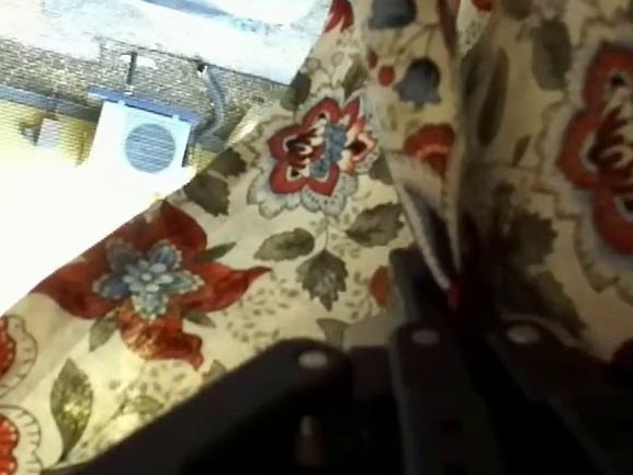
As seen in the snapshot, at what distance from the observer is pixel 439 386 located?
0.360 feet

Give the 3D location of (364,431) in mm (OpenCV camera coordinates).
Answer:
(7, 30, 126)

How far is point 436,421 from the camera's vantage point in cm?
10.0

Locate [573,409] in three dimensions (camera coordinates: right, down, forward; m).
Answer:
(0.032, 0.021, 0.103)

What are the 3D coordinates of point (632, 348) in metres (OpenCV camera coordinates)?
(0.048, 0.017, 0.127)

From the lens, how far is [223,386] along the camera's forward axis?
11.4 centimetres

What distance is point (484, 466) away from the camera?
0.303 ft

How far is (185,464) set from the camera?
98 mm

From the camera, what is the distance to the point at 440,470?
9.1 cm

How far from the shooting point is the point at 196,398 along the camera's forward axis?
0.111 m

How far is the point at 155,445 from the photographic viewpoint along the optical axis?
0.102 meters

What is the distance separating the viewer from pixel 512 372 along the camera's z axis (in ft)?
0.396
